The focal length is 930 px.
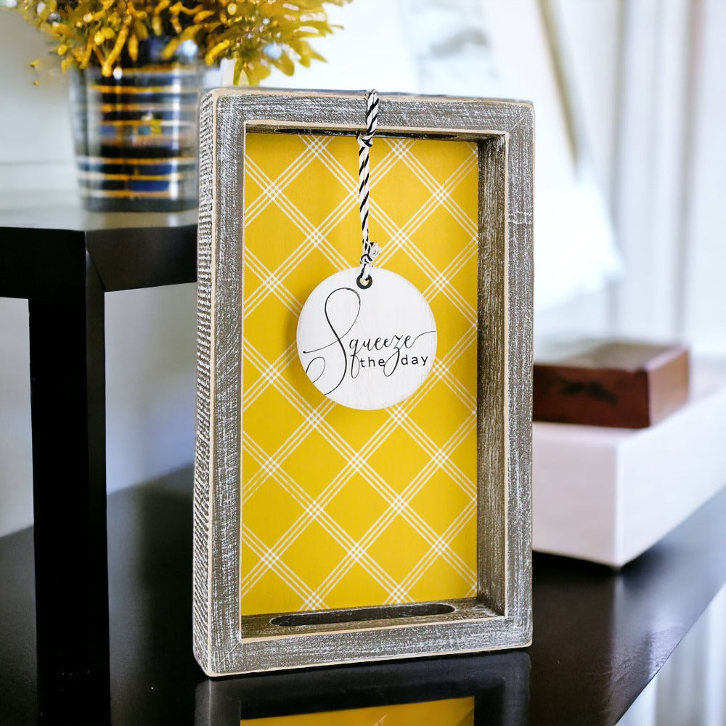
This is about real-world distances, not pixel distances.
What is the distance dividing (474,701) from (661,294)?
1058 millimetres

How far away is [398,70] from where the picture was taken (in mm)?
1197

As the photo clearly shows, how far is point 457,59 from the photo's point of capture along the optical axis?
1.31 metres

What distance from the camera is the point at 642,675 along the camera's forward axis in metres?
0.55

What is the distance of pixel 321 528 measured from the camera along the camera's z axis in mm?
582

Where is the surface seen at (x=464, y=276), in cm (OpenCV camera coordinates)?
(7, -6, 60)

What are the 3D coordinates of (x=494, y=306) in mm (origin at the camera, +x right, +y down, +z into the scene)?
(83, -36, 585)

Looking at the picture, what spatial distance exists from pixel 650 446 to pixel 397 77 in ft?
2.11

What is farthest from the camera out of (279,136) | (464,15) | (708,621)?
(464,15)

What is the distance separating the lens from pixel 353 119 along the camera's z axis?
0.53 meters

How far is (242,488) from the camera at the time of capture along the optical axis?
0.55 metres

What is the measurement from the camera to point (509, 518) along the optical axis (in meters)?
0.58

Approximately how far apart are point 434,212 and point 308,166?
88 millimetres

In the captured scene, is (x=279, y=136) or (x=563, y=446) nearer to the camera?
(x=279, y=136)

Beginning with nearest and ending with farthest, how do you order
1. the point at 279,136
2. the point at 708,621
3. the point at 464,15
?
the point at 279,136, the point at 708,621, the point at 464,15

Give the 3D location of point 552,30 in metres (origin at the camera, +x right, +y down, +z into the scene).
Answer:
(0.29, -0.52, 1.44)

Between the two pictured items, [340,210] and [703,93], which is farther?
[703,93]

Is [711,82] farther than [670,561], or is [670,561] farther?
[711,82]

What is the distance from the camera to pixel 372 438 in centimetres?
59

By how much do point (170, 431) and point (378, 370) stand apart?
20.4 inches

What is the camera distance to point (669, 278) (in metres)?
1.44

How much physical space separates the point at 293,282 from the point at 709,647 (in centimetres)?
37

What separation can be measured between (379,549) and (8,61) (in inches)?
21.5
